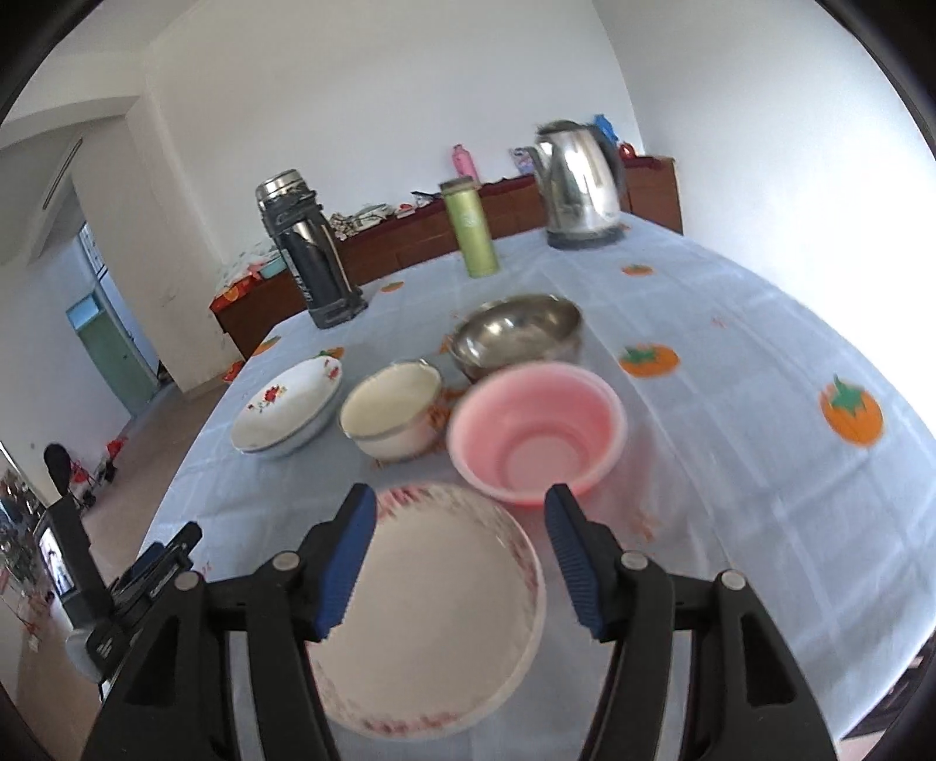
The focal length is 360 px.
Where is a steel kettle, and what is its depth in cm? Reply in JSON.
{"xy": [577, 165], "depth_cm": 51.6}
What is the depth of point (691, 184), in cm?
165.0
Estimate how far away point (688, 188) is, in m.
1.708
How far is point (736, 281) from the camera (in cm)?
36.9
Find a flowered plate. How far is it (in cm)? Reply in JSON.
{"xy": [437, 638], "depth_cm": 18.4}
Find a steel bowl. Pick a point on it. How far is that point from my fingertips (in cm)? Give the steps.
Where the fingertips would meet: pixel (460, 499), depth ≈ 12.9 cm
Steel bowl: pixel (537, 326), depth ≈ 34.7 cm
Ahead = object depth - fingertip depth = 34.7 - 12.9 = 21.8 cm
Right of the fingertips ≈ 7.9 cm
Down from the fingertips ≈ -11.1 cm
Total distance = √(ahead² + right² + down²) = √(21.8² + 7.9² + (-11.1)²) = 25.7 cm
